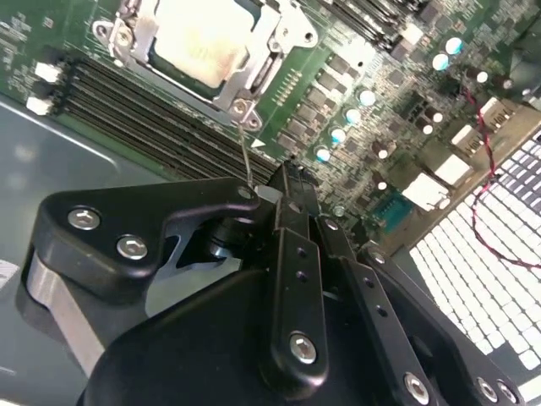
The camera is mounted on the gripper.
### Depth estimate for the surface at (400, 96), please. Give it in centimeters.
Roughly 19.3cm from the viewpoint.

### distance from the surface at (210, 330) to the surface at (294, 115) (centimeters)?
Looks like 15.5cm.

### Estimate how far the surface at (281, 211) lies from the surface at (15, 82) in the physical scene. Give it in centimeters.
Estimated: 18.1cm.

